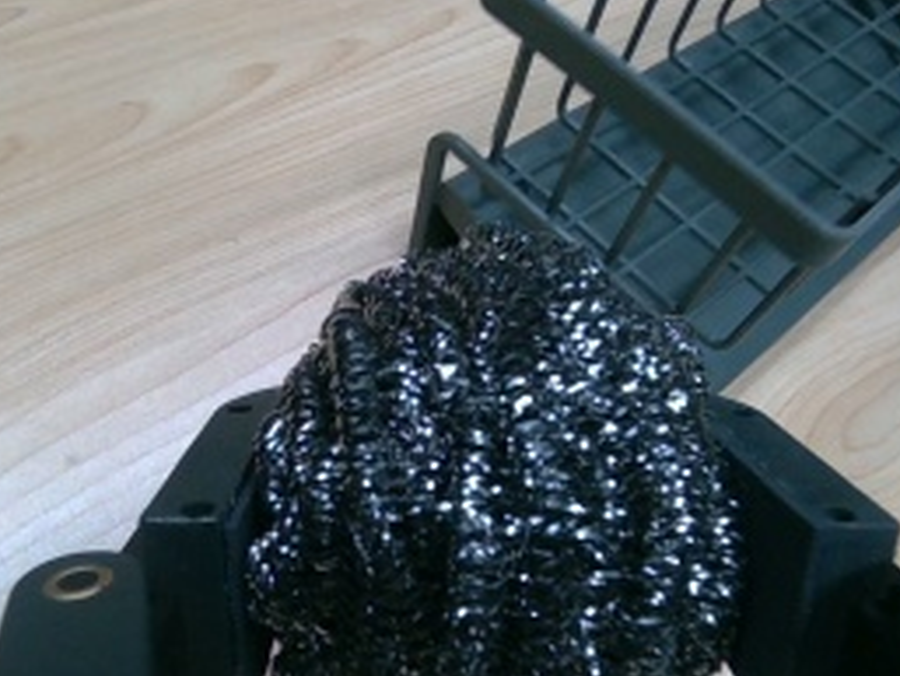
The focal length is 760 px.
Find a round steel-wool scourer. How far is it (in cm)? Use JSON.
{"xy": [495, 551], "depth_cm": 7.1}
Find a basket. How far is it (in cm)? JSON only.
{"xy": [768, 113], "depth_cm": 27.4}
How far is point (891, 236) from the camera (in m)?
0.288
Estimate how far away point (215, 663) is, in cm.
7.7
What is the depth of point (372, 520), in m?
0.072
